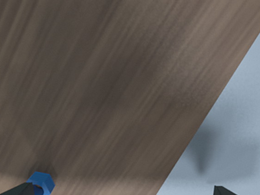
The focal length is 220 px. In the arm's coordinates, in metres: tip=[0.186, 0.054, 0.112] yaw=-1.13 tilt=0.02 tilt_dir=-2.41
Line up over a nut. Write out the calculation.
Nut: at (44, 183)
Going straight down, the gripper lands at: (124, 177)
Error right in the picture ≈ -0.049 m
Error up in the picture ≈ 0.002 m
Picture right, in the arm's axes = (cos(yaw), sin(yaw)) = (cos(-1.13), sin(-1.13)) = (0.427, -0.904)
Picture up, in the arm's axes = (-sin(yaw), cos(yaw)) = (0.904, 0.427)
Move = error right · picture right + error up · picture up = -0.049 · (0.427, -0.904) + 0.002 · (0.904, 0.427) = (-0.019, 0.045) m
Target = tip + move = (0.186, 0.054) + (-0.019, 0.045) = (0.167, 0.099) m
Length of the move = √((-0.019)² + 0.045²) = 0.049 m
Already lined up (within 0.02 m)? 0.049 ≥ 0.02, so no
